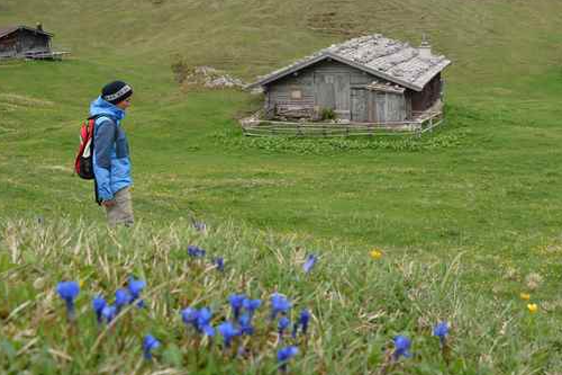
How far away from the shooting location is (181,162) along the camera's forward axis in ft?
97.9

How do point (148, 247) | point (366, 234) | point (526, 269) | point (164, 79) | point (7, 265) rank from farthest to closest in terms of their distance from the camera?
point (164, 79) > point (366, 234) > point (526, 269) > point (148, 247) > point (7, 265)

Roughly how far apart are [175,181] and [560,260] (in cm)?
1577

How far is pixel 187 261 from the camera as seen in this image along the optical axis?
397 cm

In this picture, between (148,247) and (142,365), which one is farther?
(148,247)

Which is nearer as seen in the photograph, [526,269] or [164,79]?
[526,269]

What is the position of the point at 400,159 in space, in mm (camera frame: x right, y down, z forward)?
(6091, -1435, 28664)

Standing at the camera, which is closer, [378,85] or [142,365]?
[142,365]

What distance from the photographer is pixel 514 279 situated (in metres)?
11.6

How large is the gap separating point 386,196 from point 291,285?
57.4 ft

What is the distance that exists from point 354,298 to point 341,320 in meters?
0.41

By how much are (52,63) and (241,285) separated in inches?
2664

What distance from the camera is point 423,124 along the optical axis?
119ft

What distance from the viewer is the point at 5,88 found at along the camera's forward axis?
2113 inches

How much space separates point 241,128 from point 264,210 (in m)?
19.5

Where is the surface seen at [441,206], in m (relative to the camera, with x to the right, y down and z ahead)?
(5.43, 0.64, 19.07)

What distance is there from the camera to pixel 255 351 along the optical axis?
286 cm

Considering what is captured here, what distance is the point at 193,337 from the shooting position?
2.78 meters

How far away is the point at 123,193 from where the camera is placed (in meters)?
8.81

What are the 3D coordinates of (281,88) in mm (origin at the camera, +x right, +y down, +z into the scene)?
(57, -6922, 39684)

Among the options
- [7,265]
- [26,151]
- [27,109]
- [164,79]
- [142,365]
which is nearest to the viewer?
[142,365]

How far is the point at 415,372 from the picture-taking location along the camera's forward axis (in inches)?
123

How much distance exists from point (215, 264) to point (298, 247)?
57.9 inches
